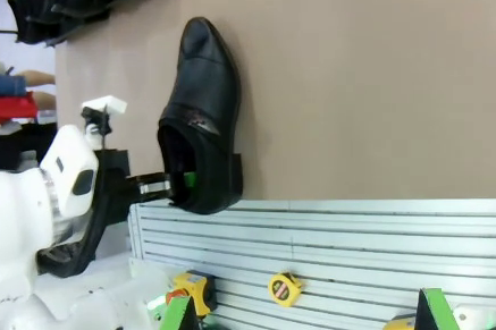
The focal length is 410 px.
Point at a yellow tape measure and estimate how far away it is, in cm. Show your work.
Location: (284, 290)
Edge pixels: (269, 281), (299, 296)
Span in pixels = √((299 − 269)² + (296 − 281)²) = 34 px
True span ≈ 6.2 cm
Depth = focal length × true span ÷ span in pixels = 410 × 6.2 ÷ 34 = 74.8 cm
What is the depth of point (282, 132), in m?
0.545
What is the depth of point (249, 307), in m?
0.821
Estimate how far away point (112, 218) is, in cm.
42.8
